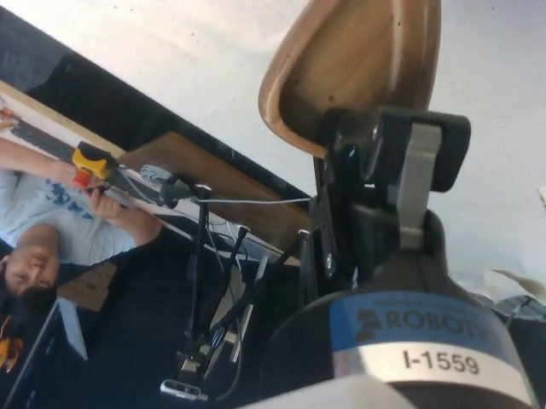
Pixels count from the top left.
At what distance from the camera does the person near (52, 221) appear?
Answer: 1.82m
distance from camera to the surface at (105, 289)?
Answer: 3.38m
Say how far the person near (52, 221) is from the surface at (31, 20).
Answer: 1.29m
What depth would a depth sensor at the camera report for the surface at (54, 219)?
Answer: 1.82m
